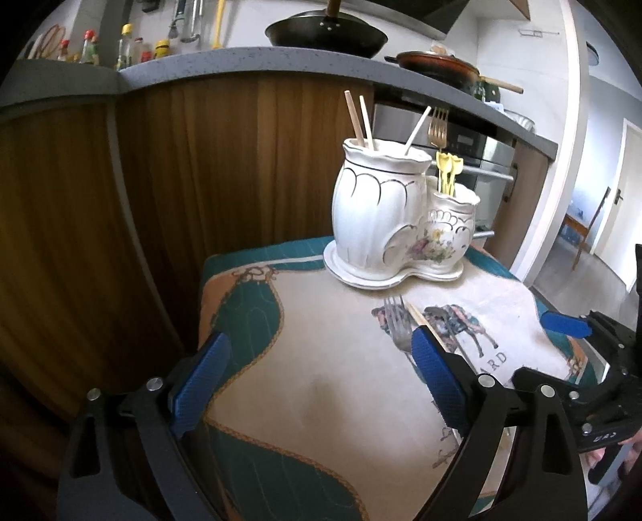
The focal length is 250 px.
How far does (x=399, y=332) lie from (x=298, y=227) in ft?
1.093

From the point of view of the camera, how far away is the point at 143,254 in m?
0.400

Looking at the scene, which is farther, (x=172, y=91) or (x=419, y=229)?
(x=172, y=91)

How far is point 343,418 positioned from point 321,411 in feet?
0.056

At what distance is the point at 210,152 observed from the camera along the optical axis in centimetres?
35.3

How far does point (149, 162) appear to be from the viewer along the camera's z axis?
0.316 meters

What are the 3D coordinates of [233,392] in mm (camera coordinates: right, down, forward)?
(-67, 98, 163)

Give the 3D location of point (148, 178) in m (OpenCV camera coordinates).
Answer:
(-0.298, -0.148, 0.331)

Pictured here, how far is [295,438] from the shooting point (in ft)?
0.461

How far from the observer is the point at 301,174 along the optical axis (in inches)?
17.20

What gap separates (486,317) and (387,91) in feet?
1.615

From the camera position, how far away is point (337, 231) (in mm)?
248

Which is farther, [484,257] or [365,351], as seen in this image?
[484,257]

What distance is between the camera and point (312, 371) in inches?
7.41

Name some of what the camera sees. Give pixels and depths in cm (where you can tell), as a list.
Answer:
- wok [325,34]
- wooden kitchen counter [240,160]: 38.0 cm

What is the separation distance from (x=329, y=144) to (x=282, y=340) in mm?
358

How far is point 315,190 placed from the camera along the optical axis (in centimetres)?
46.5

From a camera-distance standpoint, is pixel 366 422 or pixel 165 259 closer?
pixel 366 422
